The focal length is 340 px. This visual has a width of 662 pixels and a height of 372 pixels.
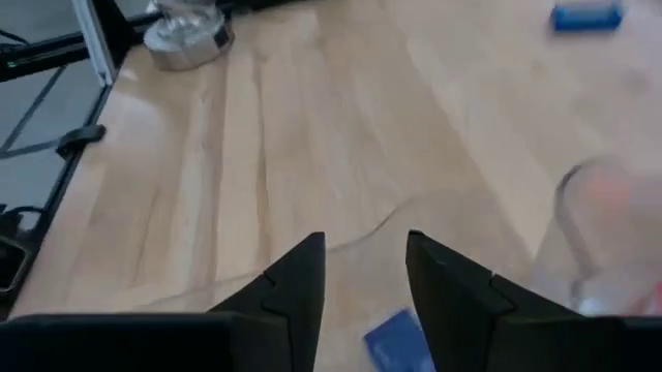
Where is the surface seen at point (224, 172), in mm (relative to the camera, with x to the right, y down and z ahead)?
(-108, -15, 335)

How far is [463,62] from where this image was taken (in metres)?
0.374

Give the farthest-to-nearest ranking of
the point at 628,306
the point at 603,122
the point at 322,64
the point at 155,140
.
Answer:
the point at 322,64
the point at 155,140
the point at 603,122
the point at 628,306

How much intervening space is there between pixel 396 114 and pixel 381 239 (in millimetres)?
144

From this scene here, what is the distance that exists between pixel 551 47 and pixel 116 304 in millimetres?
496

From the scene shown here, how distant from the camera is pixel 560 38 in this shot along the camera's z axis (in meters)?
0.370

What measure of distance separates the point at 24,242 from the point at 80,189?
7.1 centimetres

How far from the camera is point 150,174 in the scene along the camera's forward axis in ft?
1.158

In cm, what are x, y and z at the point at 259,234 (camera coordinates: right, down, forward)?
(-6.2, 4.0, 28.4)

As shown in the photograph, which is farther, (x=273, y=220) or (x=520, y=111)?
(x=520, y=111)

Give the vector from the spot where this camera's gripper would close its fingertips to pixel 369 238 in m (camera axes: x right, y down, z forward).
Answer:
(0.019, 0.022, 0.154)

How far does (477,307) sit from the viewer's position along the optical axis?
6.2cm

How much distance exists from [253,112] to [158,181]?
0.128m

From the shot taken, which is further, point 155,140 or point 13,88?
point 13,88

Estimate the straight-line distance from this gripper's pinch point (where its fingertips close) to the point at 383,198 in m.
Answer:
0.177

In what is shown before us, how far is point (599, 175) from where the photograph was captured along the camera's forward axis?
0.261 metres

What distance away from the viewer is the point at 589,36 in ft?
1.193

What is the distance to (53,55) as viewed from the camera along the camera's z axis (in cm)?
55.1

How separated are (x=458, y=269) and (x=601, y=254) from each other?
21.6 cm

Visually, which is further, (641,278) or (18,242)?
(18,242)

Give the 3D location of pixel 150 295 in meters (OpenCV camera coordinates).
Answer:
(-0.147, 0.087, 0.267)

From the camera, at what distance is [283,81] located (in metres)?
0.413

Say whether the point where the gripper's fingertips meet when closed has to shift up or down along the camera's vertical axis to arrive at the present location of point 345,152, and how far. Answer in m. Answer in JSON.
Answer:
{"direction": "up", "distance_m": 0.052}

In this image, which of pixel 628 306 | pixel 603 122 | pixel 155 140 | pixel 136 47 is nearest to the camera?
pixel 628 306

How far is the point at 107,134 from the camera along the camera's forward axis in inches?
16.20

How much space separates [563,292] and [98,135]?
494 millimetres

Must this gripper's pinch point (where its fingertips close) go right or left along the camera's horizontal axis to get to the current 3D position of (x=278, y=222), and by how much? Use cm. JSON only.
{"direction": "left", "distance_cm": 5.7}
